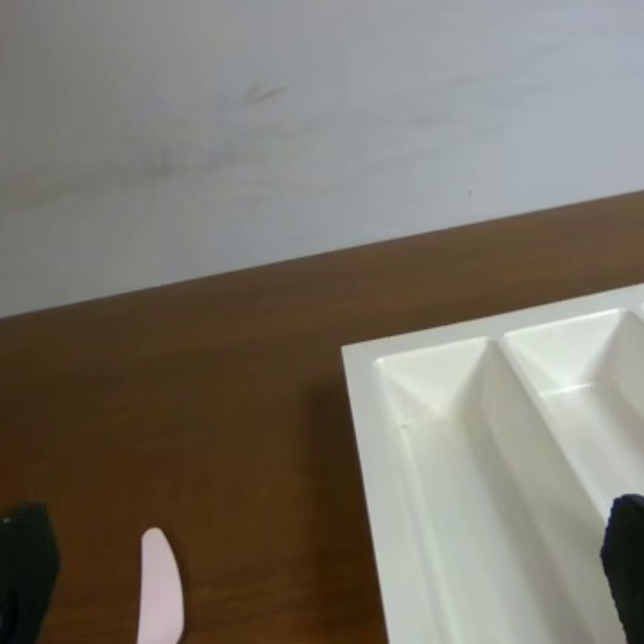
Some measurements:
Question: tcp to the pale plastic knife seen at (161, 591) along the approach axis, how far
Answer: 13.1 cm

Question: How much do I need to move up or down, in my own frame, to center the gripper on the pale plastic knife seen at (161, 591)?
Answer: 17.7 cm down

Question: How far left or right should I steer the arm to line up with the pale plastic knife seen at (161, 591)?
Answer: 8.7 cm to the left

